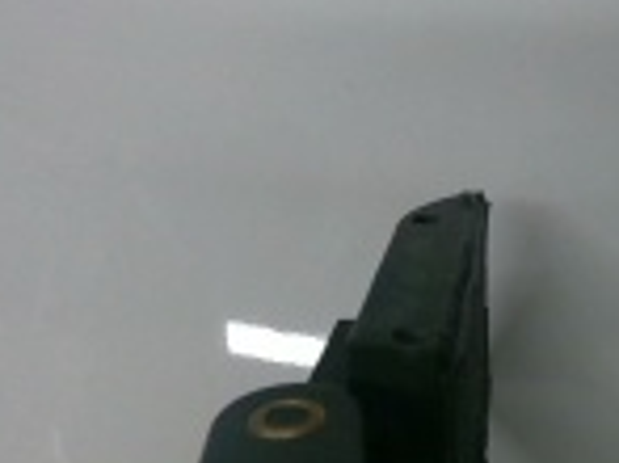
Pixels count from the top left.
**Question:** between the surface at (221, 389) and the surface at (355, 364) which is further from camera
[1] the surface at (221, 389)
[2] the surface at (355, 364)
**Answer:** 1

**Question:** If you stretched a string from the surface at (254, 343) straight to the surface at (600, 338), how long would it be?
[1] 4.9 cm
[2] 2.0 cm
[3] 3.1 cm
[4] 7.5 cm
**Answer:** 1

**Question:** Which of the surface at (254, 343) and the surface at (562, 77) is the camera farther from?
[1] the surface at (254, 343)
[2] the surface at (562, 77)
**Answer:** 1

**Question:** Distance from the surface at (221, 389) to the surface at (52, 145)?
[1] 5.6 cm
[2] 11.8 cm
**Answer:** 1

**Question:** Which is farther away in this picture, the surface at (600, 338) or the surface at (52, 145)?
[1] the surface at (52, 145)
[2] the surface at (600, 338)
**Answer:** 1

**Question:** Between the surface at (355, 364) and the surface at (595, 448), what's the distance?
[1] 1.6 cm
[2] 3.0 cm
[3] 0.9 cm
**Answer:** 2

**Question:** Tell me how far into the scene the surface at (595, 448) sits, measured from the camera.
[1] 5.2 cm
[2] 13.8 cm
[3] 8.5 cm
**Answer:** 3

